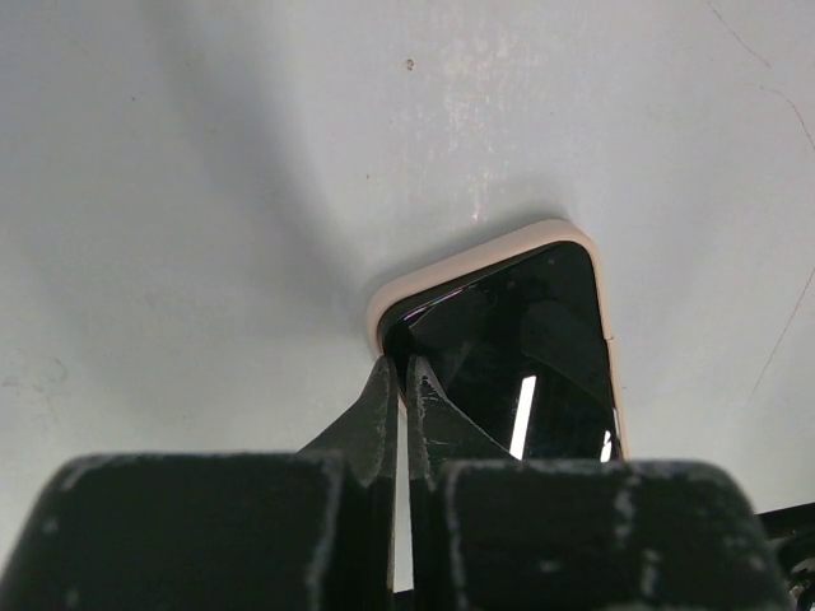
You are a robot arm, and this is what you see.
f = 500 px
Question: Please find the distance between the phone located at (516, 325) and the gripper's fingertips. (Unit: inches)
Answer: Distance is 1.5 in.

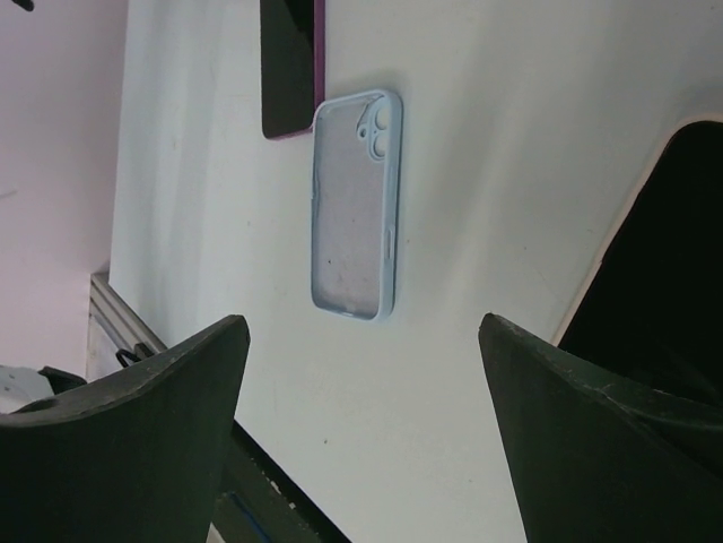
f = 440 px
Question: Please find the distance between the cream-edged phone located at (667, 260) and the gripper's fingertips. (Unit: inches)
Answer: Distance is 5.2 in.

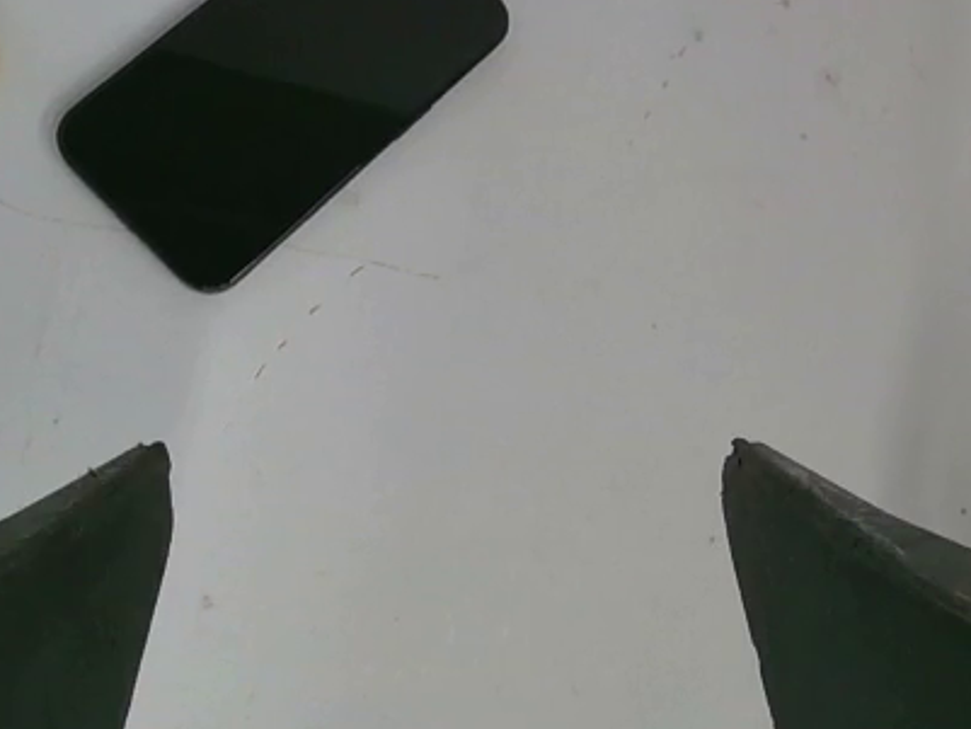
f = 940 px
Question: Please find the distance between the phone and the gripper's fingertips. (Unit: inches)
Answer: Distance is 7.4 in.

